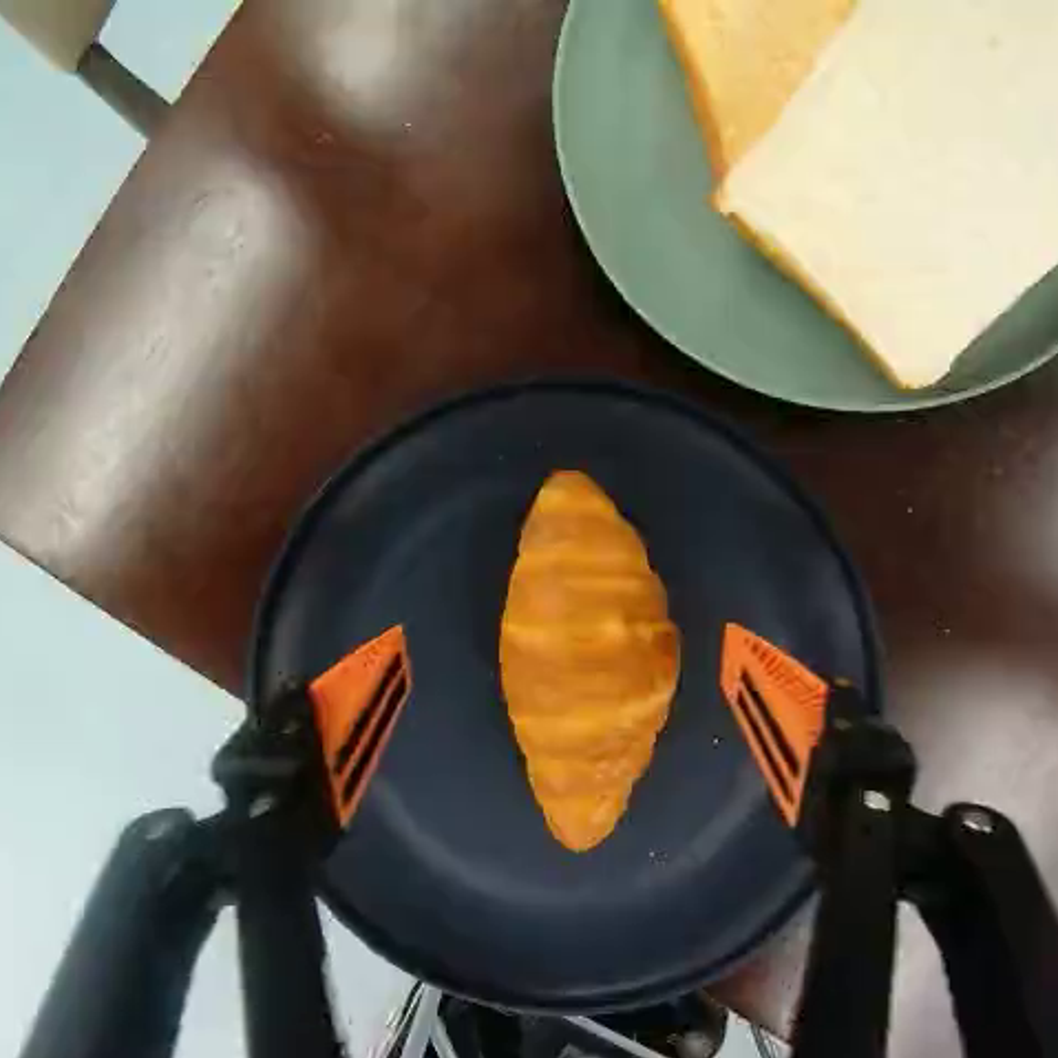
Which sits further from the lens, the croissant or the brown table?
brown table
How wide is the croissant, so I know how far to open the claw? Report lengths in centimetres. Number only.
6.5
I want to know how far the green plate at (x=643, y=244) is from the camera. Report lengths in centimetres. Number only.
21.9
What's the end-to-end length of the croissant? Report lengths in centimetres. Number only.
14.1
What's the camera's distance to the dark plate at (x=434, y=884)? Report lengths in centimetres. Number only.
22.2
